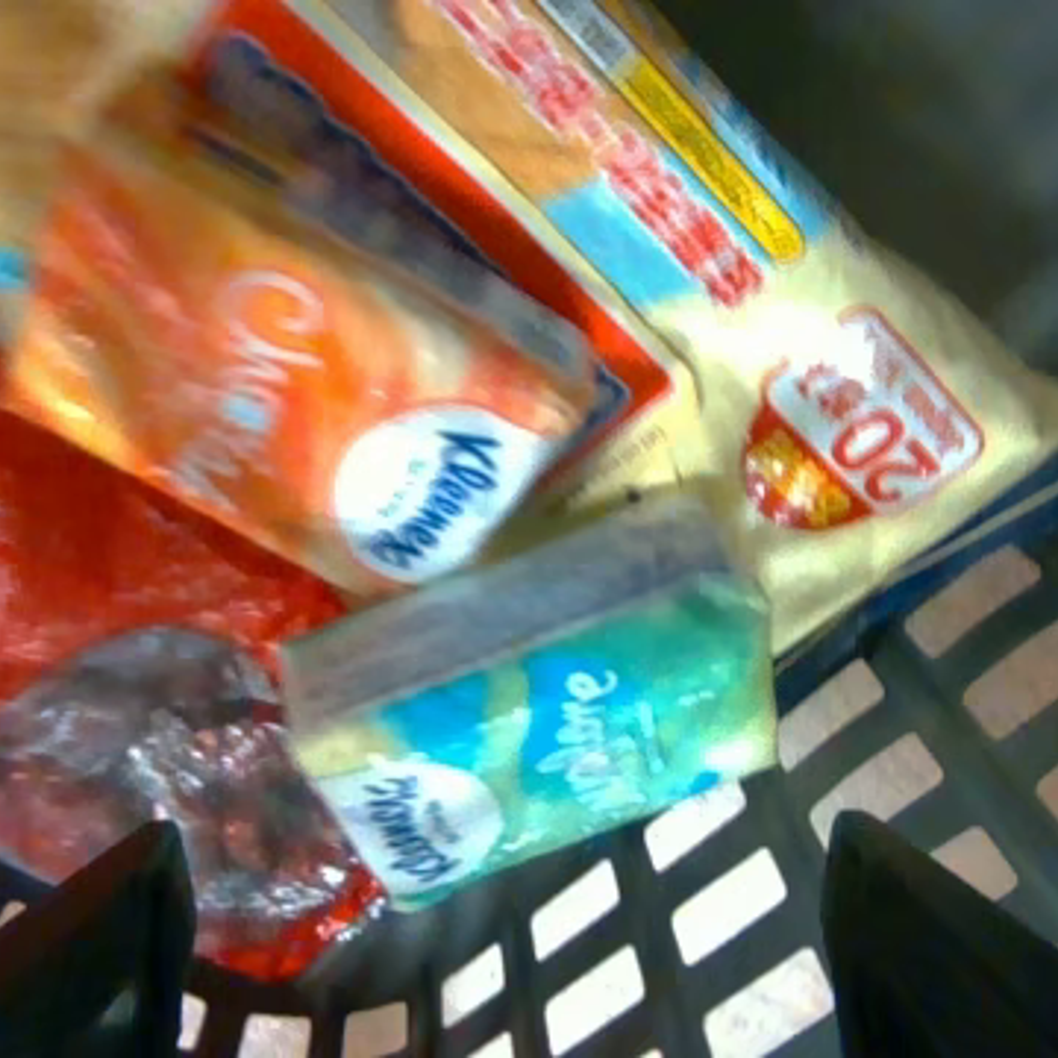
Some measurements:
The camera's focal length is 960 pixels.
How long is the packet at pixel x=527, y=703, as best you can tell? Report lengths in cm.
6.9
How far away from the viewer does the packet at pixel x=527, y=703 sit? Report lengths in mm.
137
